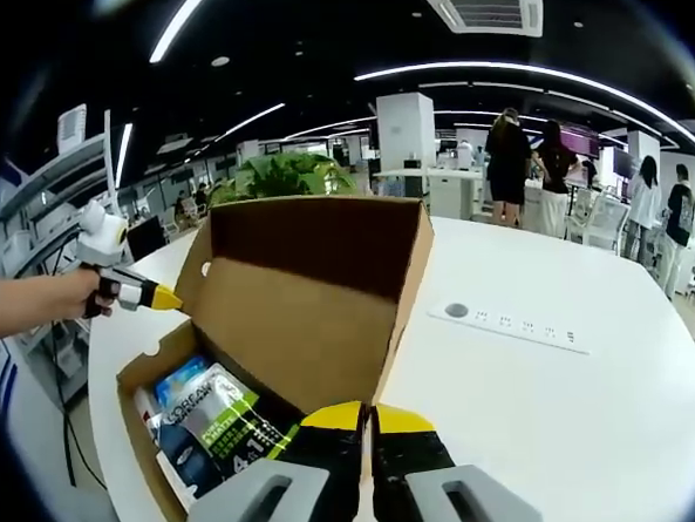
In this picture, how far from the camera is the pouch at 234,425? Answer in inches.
~6.6 inches
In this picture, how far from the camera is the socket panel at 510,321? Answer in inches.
~13.2 inches
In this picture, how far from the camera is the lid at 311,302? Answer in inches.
~8.3 inches
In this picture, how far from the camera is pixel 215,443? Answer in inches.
~5.8 inches
